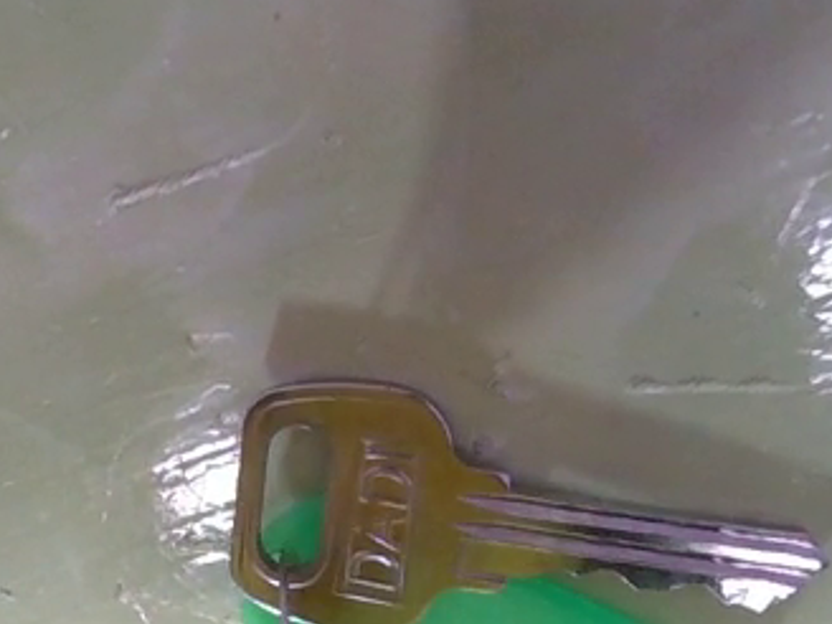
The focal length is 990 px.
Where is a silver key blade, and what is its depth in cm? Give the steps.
Pixel: (752, 564)
Opposite edges: (484, 522), (812, 574)
Size in the image = √((812 - 484)² + (574 - 522)²) = 332 px
Actual size ≈ 3.0 cm
Distance = focal length × actual size / size in the image = 990 × 3.0 / 332 = 8.9 cm
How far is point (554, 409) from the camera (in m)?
0.089
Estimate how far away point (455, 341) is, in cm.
8.9
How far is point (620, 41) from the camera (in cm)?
7.7
